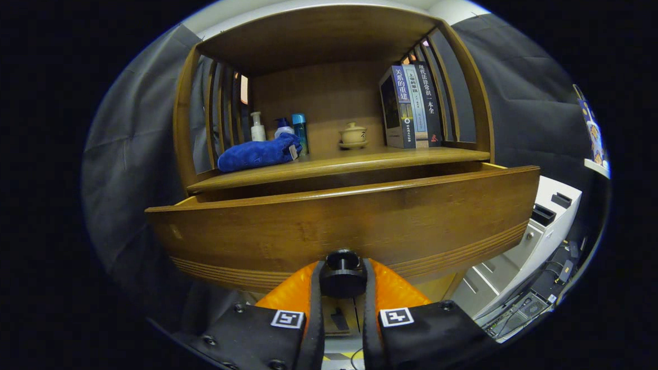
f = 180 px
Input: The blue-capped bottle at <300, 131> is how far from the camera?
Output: About 57.9 centimeters.
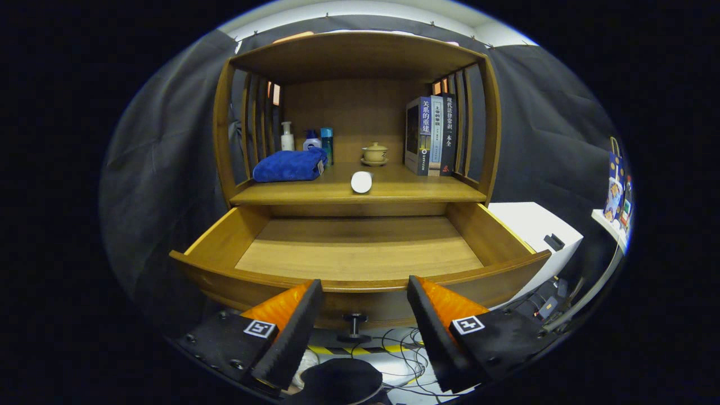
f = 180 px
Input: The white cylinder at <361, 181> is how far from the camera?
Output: About 34.6 centimeters.
